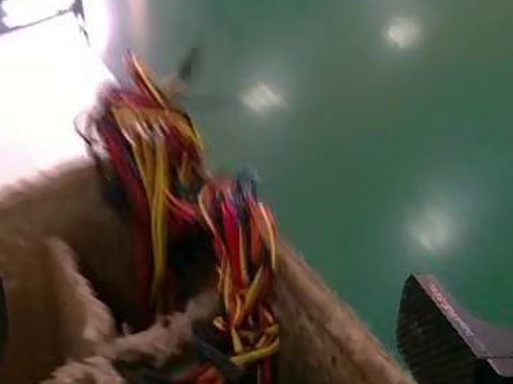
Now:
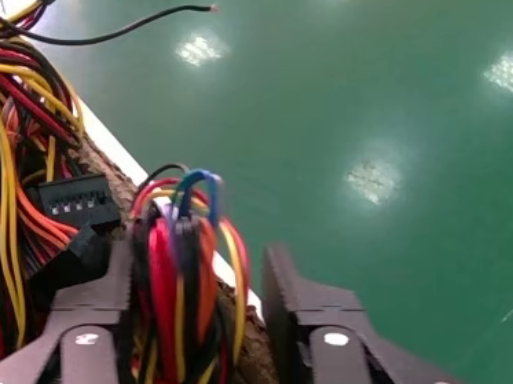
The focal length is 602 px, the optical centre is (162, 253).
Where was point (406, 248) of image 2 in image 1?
[463, 287]
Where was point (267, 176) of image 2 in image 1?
[331, 215]
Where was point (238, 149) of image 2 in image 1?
[304, 188]
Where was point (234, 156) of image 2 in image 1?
[300, 194]
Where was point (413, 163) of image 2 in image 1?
[473, 207]
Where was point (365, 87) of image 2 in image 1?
[428, 135]
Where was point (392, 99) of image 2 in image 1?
[455, 147]
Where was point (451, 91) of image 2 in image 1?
out of view
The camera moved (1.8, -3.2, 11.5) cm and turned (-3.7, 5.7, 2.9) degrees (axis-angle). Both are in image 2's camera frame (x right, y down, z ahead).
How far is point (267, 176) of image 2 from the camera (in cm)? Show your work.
Match in image 1: (331, 215)
Lens distortion: small
With the camera's turn undone = (331, 215) rotated by (3.7, -5.7, -2.9) degrees = (266, 170)
Shift in y = 170 - 176 = -6 px, too small to triangulate
Depth by eye: about 133.3 cm
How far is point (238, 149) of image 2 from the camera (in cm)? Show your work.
Match in image 1: (304, 188)
Lens distortion: small
With the camera's turn undone = (304, 188) rotated by (3.7, -5.7, -2.9) degrees = (239, 144)
Shift in y = 144 - 149 = -5 px, too small to triangulate
Depth by eye: about 138.4 cm
